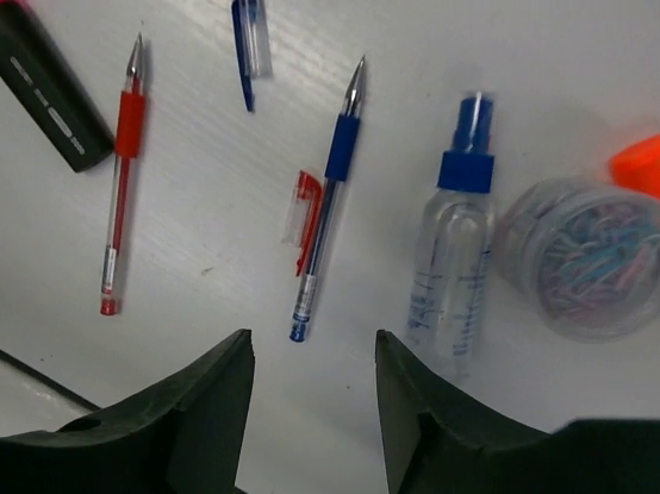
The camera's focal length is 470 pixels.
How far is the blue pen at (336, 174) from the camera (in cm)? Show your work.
Actual size ≈ 13.9 cm
Edges: (298, 342), (363, 59)
Size in pixels = √((363 - 298)² + (342 - 59)²) = 290 px
Depth = focal length · actual size / size in pixels = 470 · 13.9 / 290 = 22.5 cm
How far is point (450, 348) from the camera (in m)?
0.210
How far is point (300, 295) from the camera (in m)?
0.239
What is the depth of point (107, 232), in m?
0.236
